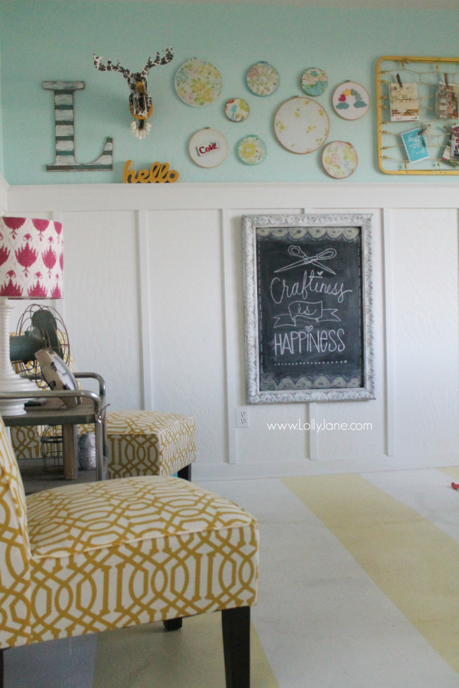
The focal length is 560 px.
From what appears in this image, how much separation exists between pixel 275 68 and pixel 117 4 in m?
0.95

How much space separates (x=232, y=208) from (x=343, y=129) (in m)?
0.80

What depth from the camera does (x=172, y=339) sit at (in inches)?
126

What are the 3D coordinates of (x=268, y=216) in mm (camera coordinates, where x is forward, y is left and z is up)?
(3186, -220, 727)

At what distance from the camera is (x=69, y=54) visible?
3.11 metres

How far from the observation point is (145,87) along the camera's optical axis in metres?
3.01

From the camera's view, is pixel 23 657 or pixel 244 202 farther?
pixel 244 202

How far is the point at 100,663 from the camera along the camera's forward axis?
54.1 inches

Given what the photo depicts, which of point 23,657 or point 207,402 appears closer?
point 23,657

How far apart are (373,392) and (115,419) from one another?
1.59 meters

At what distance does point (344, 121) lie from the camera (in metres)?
3.26

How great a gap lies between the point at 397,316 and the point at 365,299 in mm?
233

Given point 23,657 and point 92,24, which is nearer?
point 23,657

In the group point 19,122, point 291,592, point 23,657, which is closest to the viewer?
point 23,657

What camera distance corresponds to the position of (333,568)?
1.91 m

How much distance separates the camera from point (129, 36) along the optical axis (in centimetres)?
313

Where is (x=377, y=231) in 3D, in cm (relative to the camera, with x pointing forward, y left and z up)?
(330, -88, 67)

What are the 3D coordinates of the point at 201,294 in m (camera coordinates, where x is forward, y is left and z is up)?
(3.21, 0.16, 0.28)

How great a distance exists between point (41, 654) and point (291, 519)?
1274mm

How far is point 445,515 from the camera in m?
2.42

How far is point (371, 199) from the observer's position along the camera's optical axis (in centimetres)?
328

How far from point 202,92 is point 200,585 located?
2815 mm

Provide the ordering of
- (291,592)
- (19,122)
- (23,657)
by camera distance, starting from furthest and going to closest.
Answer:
(19,122) > (291,592) > (23,657)
